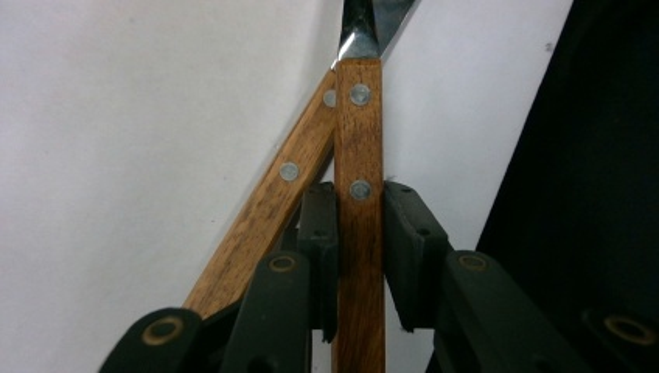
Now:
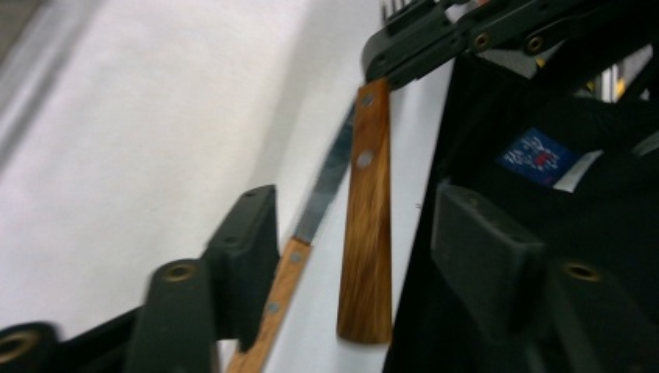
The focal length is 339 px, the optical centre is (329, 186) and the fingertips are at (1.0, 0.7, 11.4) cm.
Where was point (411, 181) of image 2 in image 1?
[543, 6]
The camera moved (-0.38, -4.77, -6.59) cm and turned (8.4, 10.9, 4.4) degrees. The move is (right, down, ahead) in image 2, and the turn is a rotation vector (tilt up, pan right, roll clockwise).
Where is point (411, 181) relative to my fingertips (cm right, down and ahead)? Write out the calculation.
Same point in image 1: (543, 6)
Lens distortion: small
Corrected for the turn = (543, 6) rotated by (-8.4, -10.9, -4.4) degrees = (442, 67)
Shift in y = 67 - 181 = -114 px
Pixels from centre = 67 - 186 = -119 px
Depth = (focal length · move down - pixels from centre · move ahead) / shift = (339 · (-4.77) - (-119) · (-6.59)) / (-114) = (-1617.03 - 784.21) / (-114) = -2401.24 / (-114) = 21.1 cm
Right of the camera = (x - centre x) · depth / focal length = (411 - 329) · 21.1 / 339 = 5.1 cm
Down from the camera = (y - centre y) · depth / focal length = (181 - 186) · 21.1 / 339 = -0.3 cm
Offset = (right, down, depth) - fingertips = (5.1, -0.3, 21.1) - (1.0, 0.7, 11.4) = (4.1, -1.0, 9.7) cm
Is that point where the fingertips would close? no
